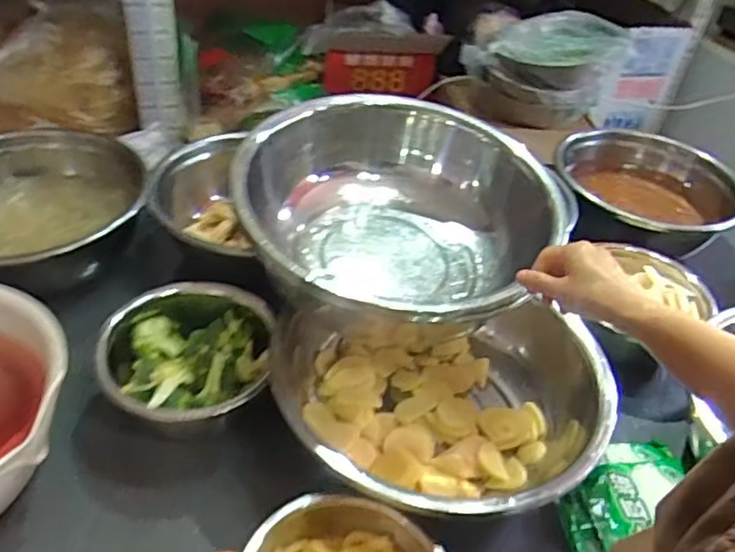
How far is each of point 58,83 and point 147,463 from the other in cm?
107.7

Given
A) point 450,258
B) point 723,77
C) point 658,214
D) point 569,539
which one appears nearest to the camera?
point 569,539

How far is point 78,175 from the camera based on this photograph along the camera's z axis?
3.291ft

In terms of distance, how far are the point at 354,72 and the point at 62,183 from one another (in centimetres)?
86.5

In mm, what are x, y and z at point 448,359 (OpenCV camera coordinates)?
(113, 116, 865)

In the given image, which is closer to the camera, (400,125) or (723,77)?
(400,125)

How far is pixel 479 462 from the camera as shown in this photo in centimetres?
73.5

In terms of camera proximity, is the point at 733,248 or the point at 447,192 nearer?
the point at 447,192

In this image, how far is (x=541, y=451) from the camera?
2.518ft

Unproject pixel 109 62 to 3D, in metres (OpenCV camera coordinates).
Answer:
(-0.602, -0.497, 1.455)

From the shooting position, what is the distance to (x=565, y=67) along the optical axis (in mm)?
1237

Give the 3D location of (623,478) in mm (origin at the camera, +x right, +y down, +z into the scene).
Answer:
(294, 231, 714)

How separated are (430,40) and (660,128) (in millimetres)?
669

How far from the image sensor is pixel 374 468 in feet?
2.310

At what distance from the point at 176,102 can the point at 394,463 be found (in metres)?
1.176

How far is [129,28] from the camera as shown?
1453 mm

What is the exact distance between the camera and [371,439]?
0.763 metres

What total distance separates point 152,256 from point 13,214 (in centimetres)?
20.1

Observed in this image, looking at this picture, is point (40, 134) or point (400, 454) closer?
point (400, 454)

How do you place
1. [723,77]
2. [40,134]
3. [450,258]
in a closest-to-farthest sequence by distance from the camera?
[450,258], [40,134], [723,77]

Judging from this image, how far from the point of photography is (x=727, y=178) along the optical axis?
1050 mm

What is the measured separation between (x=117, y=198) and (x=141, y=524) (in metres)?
0.549

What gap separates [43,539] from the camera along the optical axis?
0.645 m
